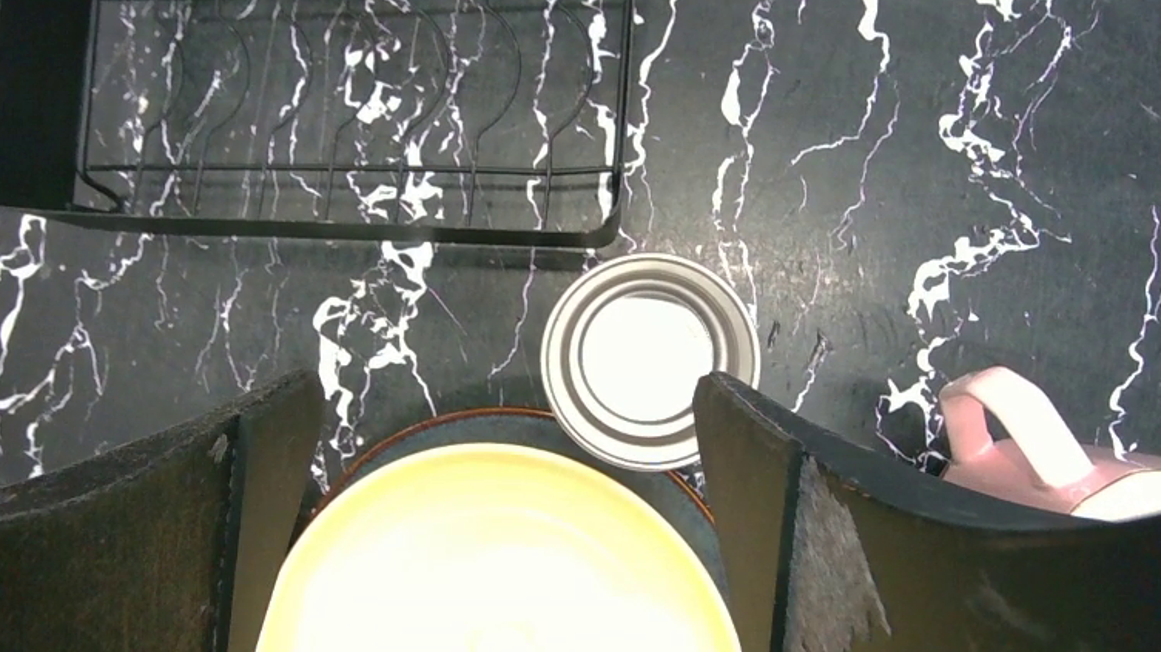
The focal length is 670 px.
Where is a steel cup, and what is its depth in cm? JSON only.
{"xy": [649, 361], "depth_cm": 26.5}
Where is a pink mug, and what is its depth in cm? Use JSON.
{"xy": [1041, 457], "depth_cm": 20.2}
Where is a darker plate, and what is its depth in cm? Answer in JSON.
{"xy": [501, 427], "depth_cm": 28.4}
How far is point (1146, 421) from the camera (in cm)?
28.7
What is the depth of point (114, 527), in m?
0.08
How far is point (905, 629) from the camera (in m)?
0.07
